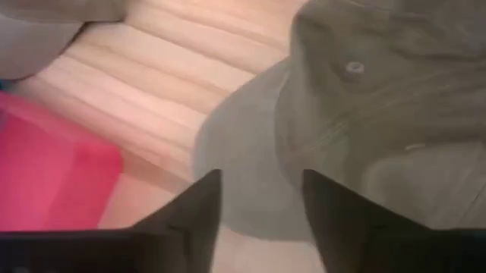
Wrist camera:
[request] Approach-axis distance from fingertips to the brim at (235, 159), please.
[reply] That'd be 99 millimetres.
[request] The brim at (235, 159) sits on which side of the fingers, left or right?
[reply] Easy: left.
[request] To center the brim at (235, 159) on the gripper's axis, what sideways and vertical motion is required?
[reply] It's 16 millimetres left and 37 millimetres down.
